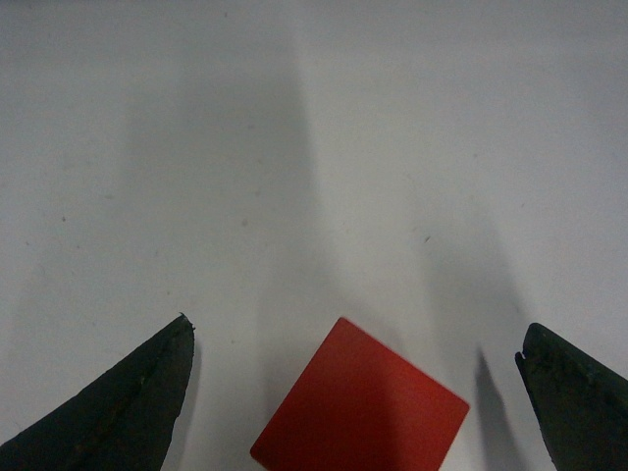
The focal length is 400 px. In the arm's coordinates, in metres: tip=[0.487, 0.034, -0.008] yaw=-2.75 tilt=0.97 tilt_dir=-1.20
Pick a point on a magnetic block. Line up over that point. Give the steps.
Magnetic block: at (360, 411)
Spot straight below the gripper: (356, 334)
Error right in the picture ≈ -0.001 m
Error up in the picture ≈ -0.018 m
Picture right, in the arm's axes = (cos(yaw), sin(yaw)) = (cos(-2.75), sin(-2.75)) = (-0.924, -0.382)
Picture up, in the arm's axes = (-sin(yaw), cos(yaw)) = (0.382, -0.924)
Move = error right × picture right + error up × picture up = -0.001 × (-0.924, -0.382) + (-0.018) × (0.382, -0.924) = (-0.006, 0.017) m
New position = tip + move = (0.487, 0.034) + (-0.006, 0.017) = (0.481, 0.051) m
Length of the move = √((-0.006)² + 0.017²) = 0.018 m
Lined up before moving (within 0.02 m)? 0.018 < 0.02, so yes
